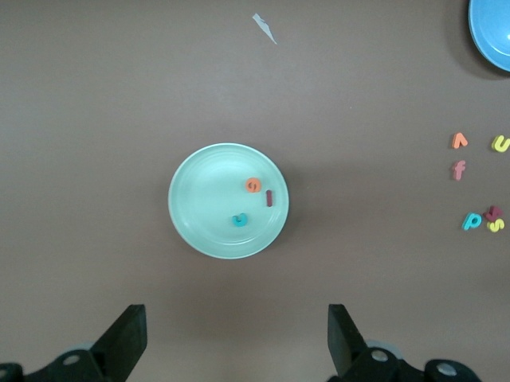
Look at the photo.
How should the TCP move vertically in its camera image, up or down, to point straight at the green plate at (209,196)? up
Left of the end effector or right of it, where's the green plate at (209,196)? left
How far does the hand have to reach forward to get level with the green plate at (209,196)? Measure in cm. No need to be exact. Write numbers in words. thirty-six centimetres
